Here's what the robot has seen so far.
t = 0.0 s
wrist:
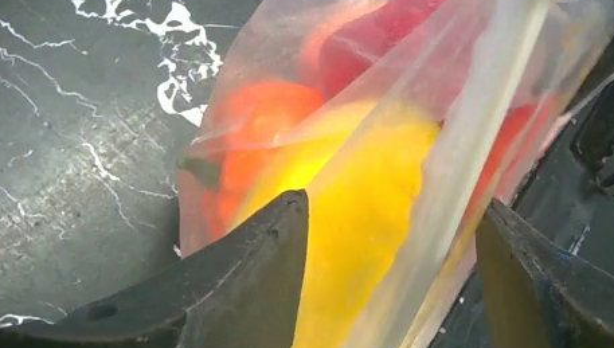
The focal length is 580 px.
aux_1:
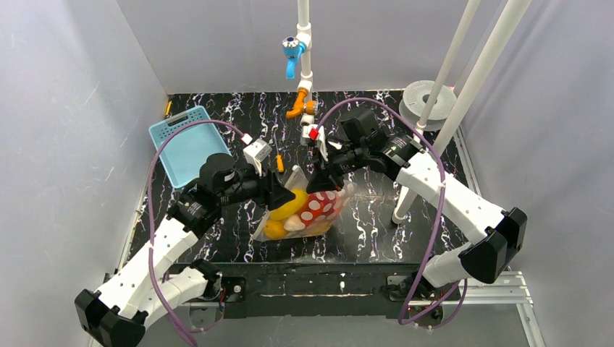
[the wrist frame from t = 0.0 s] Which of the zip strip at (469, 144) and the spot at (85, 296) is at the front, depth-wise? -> zip strip at (469, 144)
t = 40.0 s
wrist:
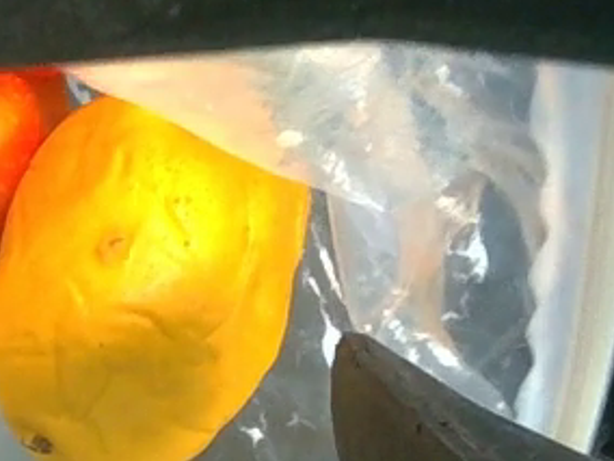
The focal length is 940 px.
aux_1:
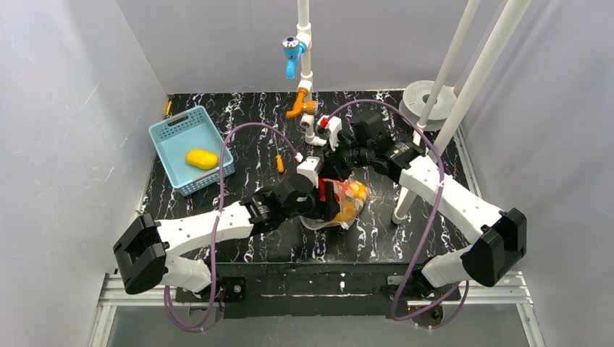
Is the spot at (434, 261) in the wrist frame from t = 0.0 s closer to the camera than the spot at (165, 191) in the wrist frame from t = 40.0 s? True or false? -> True
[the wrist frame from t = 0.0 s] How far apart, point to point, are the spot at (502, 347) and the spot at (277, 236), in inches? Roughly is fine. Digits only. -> 2
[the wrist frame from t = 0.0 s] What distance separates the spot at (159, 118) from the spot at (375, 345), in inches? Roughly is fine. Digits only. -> 10
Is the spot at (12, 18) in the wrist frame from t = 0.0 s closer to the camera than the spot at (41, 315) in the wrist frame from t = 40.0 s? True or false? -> False
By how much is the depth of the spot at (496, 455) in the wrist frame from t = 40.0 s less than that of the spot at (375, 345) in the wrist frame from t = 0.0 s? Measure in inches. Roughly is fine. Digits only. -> 2
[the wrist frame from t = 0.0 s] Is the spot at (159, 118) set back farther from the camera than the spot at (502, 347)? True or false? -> True
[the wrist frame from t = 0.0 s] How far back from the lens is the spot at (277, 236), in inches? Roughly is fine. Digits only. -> 5
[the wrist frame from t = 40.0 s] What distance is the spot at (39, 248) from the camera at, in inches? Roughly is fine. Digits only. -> 7
